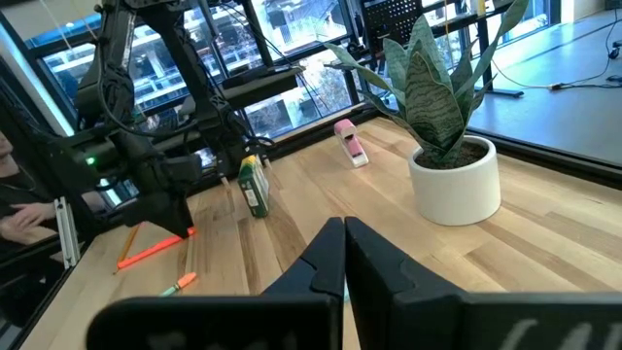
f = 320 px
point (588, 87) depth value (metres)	2.419
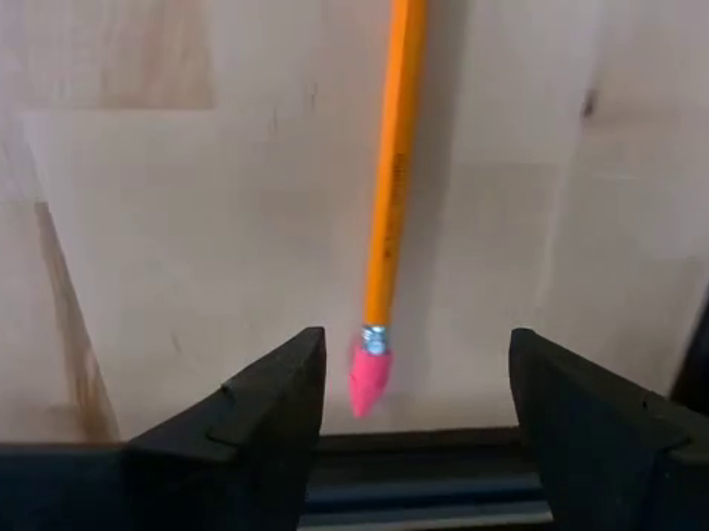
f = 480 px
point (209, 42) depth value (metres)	0.119
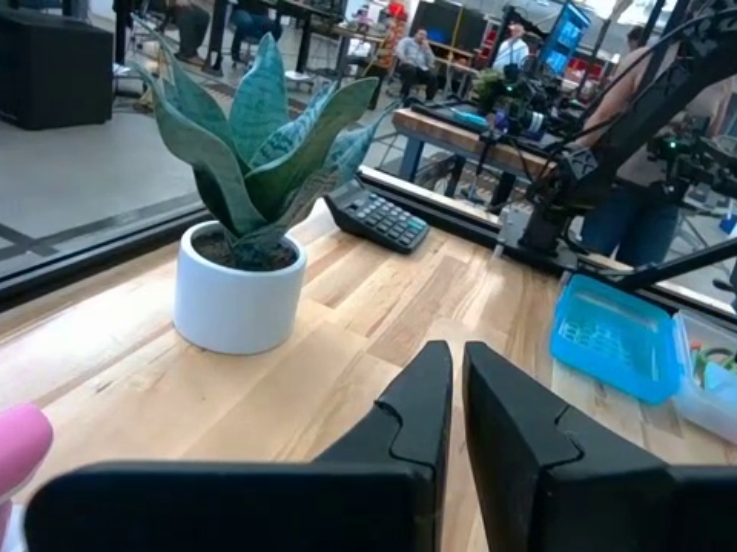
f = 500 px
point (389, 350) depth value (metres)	0.465
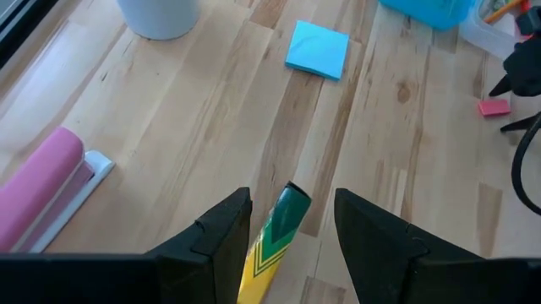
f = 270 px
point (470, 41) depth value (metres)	0.418
